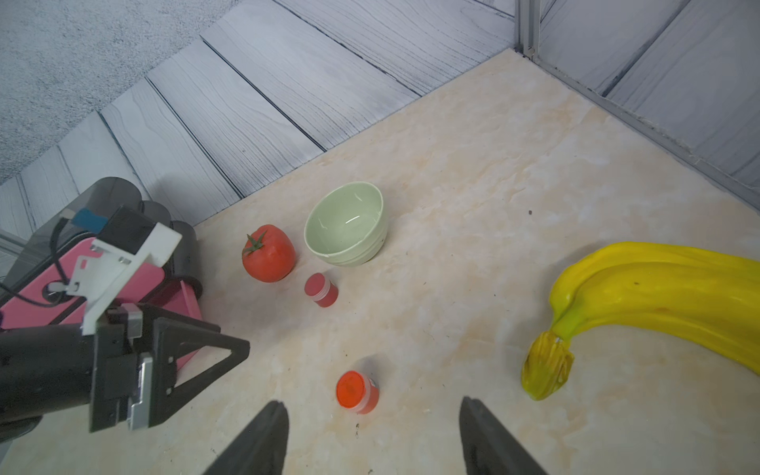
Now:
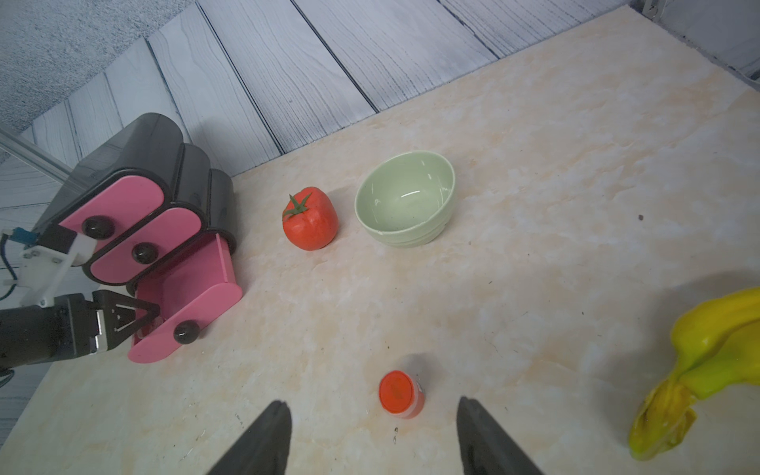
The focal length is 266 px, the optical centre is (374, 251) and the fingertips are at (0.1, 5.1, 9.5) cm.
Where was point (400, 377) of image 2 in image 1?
[352, 376]
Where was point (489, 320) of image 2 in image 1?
[426, 314]
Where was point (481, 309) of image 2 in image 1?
[419, 307]
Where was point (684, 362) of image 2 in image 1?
[556, 316]
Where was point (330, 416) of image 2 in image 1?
[300, 428]
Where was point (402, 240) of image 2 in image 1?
[346, 259]
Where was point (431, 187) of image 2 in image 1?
[369, 211]
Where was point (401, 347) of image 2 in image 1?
[357, 352]
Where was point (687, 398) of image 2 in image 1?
[553, 340]
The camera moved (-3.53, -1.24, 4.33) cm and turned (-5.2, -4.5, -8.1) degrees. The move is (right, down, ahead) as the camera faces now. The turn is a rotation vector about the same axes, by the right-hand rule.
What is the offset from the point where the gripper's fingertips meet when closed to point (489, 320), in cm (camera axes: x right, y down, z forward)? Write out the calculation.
In image 1: (426, 314)
Lens distortion: small
With the camera's turn undone = (426, 314) rotated by (5.2, 4.5, 8.1) degrees = (439, 298)
Shift in x = 439 - 489 = -50 px
Pixels from centre = 439 - 374 = 65 px
Depth = (focal length * move right - pixels from centre * move ahead) / shift = (266 * (-3.53) - 65 * 4.33) / (-50) = (-938.98 - 281.45) / (-50) = -1220.43 / (-50) = 24.4 cm
Right of the camera ~ 10.5 cm
Down from the camera ~ 5.8 cm
From the fingertips = (right, down, depth) - fingertips = (10.5, 5.8, 24.4) - (0.1, 5.1, 9.5) = (10.4, 0.7, 14.9) cm
Between the fingers? no
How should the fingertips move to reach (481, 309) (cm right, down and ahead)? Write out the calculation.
In image 1: (419, 307)
Lens distortion: small
With the camera's turn undone = (419, 307) rotated by (5.2, 4.5, 8.1) degrees = (433, 290)
Shift in x = 433 - 481 = -48 px
Pixels from centre = 433 - 374 = 59 px
Depth = (focal length * move right - pixels from centre * move ahead) / shift = (266 * (-3.53) - 59 * 4.33) / (-48) = (-938.98 - 255.47) / (-48) = -1194.45 / (-48) = 24.9 cm
Right of the camera ~ 9.9 cm
Down from the camera ~ 5.0 cm
From the fingertips = (right, down, depth) - fingertips = (9.9, 5.0, 24.9) - (0.1, 5.1, 9.5) = (9.8, -0.1, 15.4) cm
Between the fingers? no
